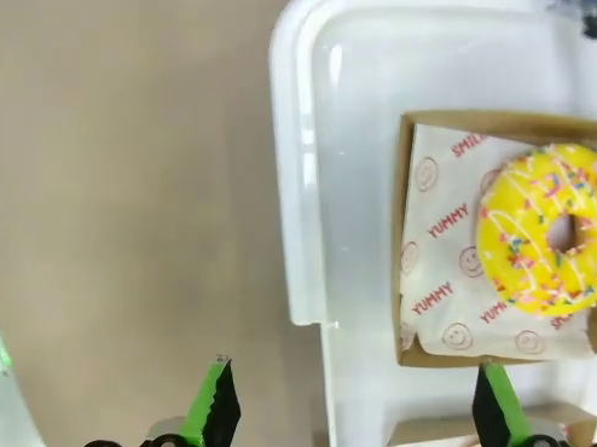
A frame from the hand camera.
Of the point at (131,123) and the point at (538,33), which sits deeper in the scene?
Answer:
It would be the point at (131,123).
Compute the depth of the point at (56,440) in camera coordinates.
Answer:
It's about 31.4 centimetres away.
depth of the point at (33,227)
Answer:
Roughly 26.8 centimetres from the viewpoint.
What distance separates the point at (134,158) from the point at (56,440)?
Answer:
That's roughly 26.3 centimetres.
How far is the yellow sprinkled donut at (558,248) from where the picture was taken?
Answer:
Somewhere near 20.9 centimetres.
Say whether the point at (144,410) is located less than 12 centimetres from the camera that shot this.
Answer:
no
